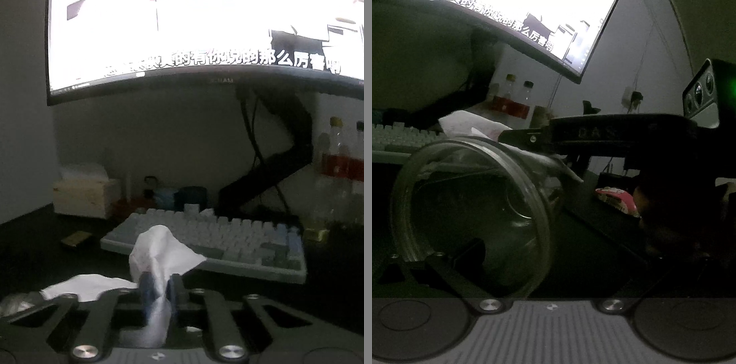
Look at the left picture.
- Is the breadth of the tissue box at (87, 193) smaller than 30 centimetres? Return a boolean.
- true
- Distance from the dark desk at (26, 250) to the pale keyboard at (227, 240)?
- 33.5 centimetres
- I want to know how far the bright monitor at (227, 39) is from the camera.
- 27.9 centimetres
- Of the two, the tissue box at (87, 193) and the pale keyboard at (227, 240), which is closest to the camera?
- the pale keyboard
